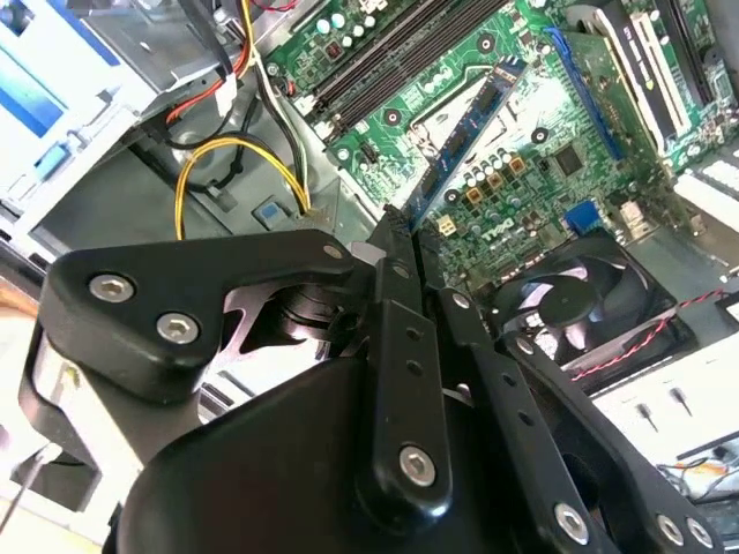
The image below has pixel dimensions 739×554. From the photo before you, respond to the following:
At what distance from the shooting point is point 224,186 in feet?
1.15

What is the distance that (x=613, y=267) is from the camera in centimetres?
27.8

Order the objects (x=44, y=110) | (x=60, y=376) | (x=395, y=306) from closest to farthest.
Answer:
(x=60, y=376) < (x=395, y=306) < (x=44, y=110)

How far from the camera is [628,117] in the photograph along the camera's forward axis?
0.26m

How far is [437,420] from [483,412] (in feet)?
0.05

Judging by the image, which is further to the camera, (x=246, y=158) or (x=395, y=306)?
(x=246, y=158)

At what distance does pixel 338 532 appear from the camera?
0.06m

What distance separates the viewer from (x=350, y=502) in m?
0.06

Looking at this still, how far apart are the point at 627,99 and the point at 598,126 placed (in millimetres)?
69

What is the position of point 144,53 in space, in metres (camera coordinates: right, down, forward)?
(-0.086, -0.086, 0.176)

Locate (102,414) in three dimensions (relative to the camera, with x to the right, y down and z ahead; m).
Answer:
(-0.040, 0.021, 0.068)

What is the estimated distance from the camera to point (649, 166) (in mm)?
277

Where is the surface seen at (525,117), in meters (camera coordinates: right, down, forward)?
(0.109, -0.109, 0.315)

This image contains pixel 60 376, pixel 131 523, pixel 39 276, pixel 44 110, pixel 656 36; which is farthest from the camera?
pixel 656 36

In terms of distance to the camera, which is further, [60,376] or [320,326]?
[320,326]

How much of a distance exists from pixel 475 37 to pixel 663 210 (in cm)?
16.9

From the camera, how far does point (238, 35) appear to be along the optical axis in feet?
0.88

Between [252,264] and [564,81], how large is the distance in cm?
28.9

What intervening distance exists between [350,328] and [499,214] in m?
0.27

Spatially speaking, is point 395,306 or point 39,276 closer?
point 395,306

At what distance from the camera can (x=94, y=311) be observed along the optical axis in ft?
0.22

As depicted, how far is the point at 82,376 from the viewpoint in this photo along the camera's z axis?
0.07m

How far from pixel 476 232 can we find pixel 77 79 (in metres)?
0.27
